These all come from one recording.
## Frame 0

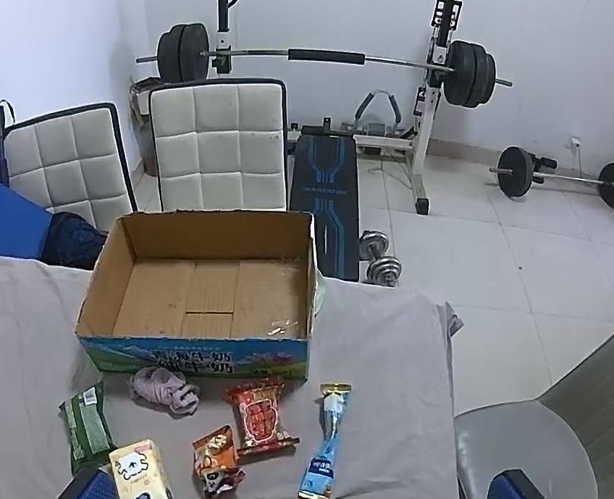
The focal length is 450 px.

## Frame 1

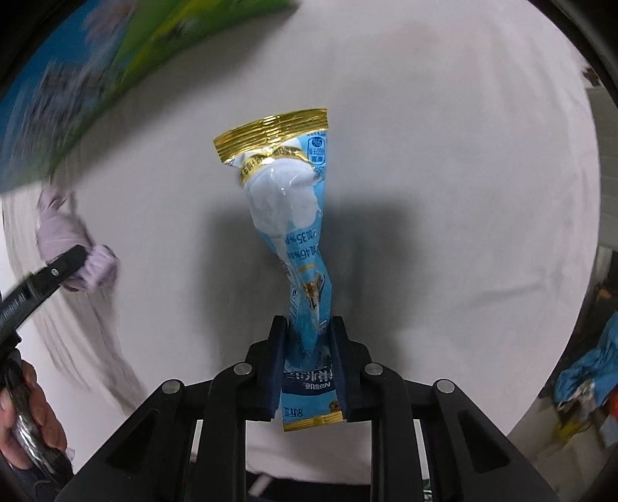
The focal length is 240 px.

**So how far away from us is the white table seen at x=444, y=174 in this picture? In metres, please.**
0.1 meters.

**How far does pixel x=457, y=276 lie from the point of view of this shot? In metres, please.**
0.1 meters.

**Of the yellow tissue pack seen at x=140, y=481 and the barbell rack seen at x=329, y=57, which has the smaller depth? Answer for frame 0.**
The yellow tissue pack.

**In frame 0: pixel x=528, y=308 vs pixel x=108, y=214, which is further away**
Pixel x=528, y=308.

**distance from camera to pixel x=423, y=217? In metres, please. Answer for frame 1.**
0.1 meters.

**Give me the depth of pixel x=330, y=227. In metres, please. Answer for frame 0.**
1.7 meters.

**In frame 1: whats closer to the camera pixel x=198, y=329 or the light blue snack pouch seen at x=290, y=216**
The light blue snack pouch seen at x=290, y=216.

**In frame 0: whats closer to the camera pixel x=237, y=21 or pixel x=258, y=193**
Pixel x=258, y=193.

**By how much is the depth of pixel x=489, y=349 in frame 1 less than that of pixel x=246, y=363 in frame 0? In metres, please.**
0.5 meters.

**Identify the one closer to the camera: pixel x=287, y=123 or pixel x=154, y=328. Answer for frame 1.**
Pixel x=287, y=123.

